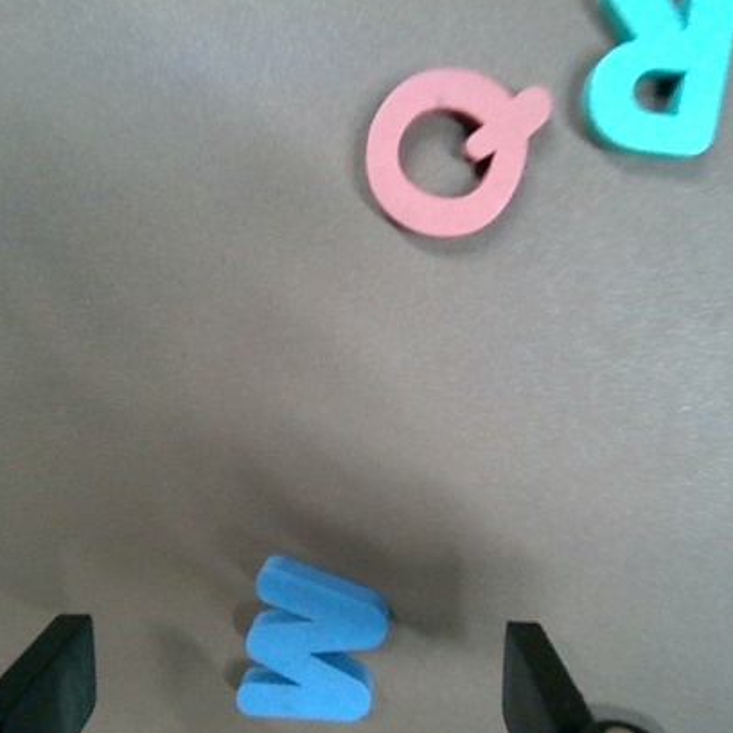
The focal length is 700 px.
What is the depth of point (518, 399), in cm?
15.3
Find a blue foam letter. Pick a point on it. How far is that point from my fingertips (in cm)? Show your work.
Where the fingertips would meet: at (301, 655), depth: about 16.4 cm
Blue foam letter: at (685, 44), depth: about 13.2 cm
Forward = object depth - fingertip depth = 13.2 - 16.4 = -3.2 cm
Right of the fingertips: about 7.5 cm
Down from the fingertips: about -12.9 cm
Distance = sqrt(forward^2 + right^2 + down^2) = sqrt((-3.2)^2 + 7.5^2 + (-12.9)^2) = 15.3 cm
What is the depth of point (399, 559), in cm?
16.2
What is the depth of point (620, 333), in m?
0.149
